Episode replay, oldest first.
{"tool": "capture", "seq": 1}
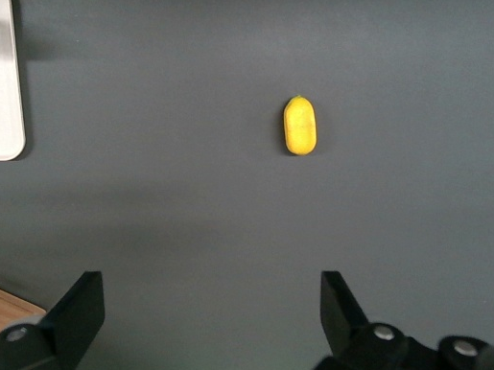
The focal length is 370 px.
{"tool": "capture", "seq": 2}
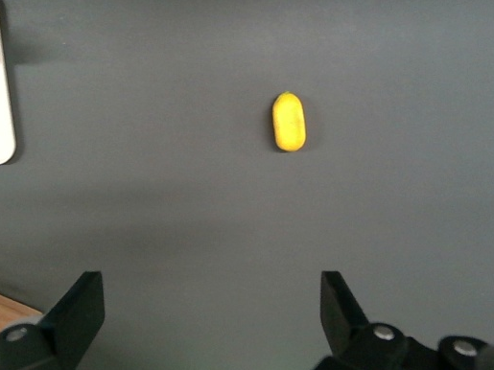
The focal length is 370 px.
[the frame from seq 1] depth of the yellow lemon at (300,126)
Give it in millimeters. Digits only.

527

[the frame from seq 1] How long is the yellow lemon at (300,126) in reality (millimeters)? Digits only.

88

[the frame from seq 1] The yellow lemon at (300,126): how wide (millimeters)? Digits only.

46

